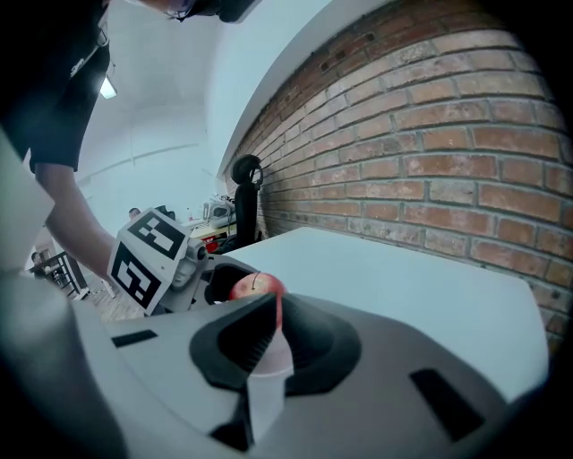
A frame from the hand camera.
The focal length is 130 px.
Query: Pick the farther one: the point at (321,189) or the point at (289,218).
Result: point at (289,218)
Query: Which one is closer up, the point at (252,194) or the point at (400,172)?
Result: point at (400,172)
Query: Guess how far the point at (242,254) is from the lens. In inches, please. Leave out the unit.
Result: 18.9
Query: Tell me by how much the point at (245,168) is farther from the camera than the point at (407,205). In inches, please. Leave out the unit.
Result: 16.2
